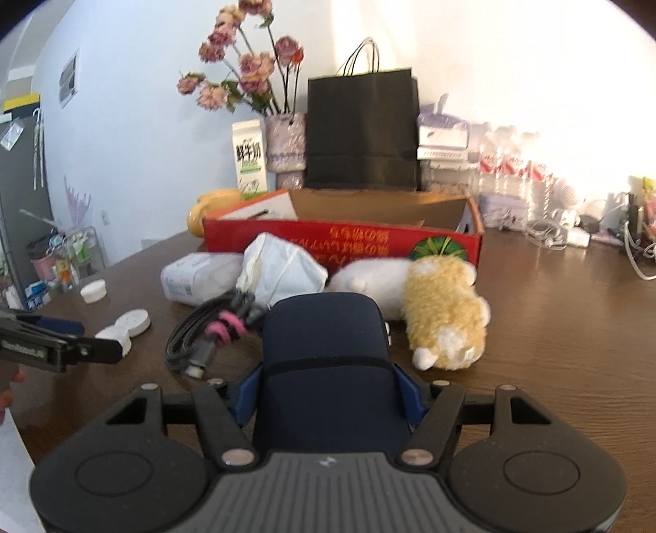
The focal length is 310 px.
Judge whether the navy case near (326, 369) lies more than 7.4 centimeters away from the camera. Yep
Which is further into the scene, the spot at (321, 272) or the spot at (473, 298)? spot at (321, 272)
Check whether the distance from the camera to the spot at (82, 163) is below 300 centimeters. Yep
Find the depth of the spot at (249, 345). (in cm) Just the number. 24.1
what depth is the spot at (456, 236) at
(in cm) Just the number. 25.5
checking depth order, the spot at (568, 168) or the spot at (209, 273) nearer the camera? spot at (209, 273)
Find the real distance, not the image one, between the spot at (473, 298) and the navy case near (326, 369). (in cm) Just the number. 12.4
